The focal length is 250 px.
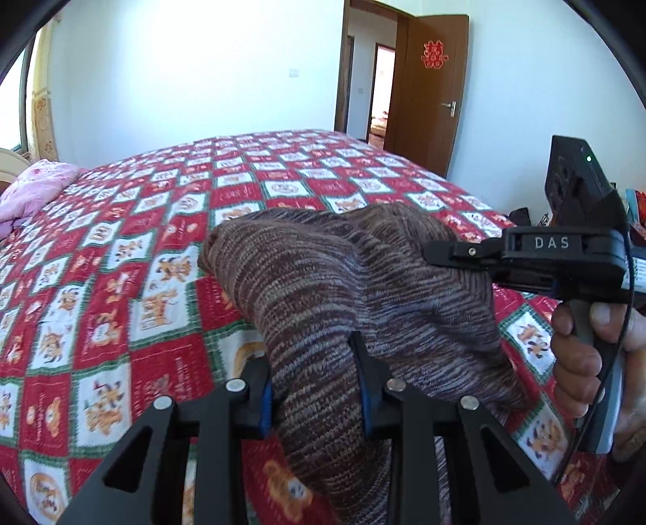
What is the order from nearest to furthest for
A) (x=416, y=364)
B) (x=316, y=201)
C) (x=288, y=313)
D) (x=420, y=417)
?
1. (x=420, y=417)
2. (x=288, y=313)
3. (x=416, y=364)
4. (x=316, y=201)

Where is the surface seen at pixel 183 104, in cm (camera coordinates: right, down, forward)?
(-94.0, -121.9, 126.7)

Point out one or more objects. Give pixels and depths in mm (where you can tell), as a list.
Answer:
- brown striped knit garment (323, 275): 119 mm
- pink pillow (32, 189)
- brown door (427, 93): 1569 mm
- red patchwork bedspread (120, 282): 220 mm

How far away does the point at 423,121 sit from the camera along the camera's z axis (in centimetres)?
174.6

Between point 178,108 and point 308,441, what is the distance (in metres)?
1.985

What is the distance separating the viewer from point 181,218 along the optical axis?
12.66 inches

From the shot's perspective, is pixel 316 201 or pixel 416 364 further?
pixel 316 201

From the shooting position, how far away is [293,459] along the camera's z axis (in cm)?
7.5

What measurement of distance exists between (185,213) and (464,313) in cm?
37.2

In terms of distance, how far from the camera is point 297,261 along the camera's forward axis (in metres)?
0.122

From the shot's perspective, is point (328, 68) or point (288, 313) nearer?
point (288, 313)

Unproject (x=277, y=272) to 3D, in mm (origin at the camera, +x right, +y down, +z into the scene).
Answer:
(-18, -1, 117)

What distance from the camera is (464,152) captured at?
1.553 meters

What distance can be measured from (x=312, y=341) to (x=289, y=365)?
1.3 cm

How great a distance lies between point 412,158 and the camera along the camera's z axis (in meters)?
2.027

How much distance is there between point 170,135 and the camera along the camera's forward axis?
1361 mm

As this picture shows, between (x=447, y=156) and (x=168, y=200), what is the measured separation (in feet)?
6.738

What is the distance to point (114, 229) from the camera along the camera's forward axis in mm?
303
